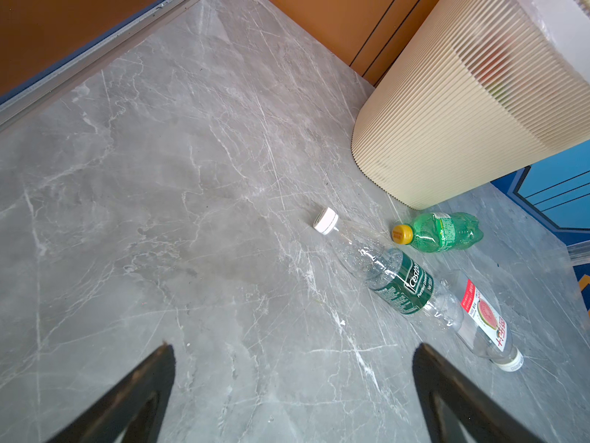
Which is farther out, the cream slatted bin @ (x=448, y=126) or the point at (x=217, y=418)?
cream slatted bin @ (x=448, y=126)
